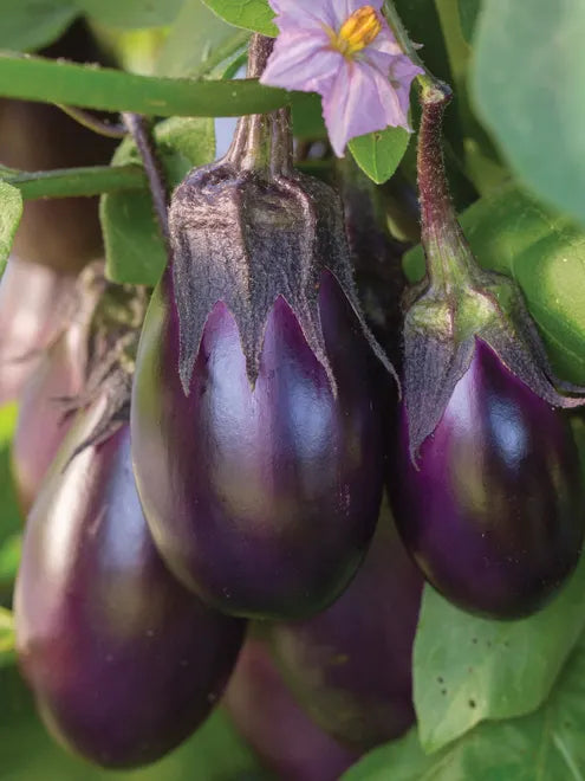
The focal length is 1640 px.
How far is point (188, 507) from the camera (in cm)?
41.7
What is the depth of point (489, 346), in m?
0.417
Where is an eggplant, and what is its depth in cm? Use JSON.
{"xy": [259, 387], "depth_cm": 40.4}
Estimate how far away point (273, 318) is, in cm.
40.8
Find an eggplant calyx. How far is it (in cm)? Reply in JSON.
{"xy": [257, 241], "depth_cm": 41.6}
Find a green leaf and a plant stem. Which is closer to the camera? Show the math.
Green leaf: at (137, 206), depth ≈ 50.7 cm
Plant stem: at (439, 200), depth ≈ 43.0 cm
Depths: 43.0 < 50.7
Closer to the camera: plant stem
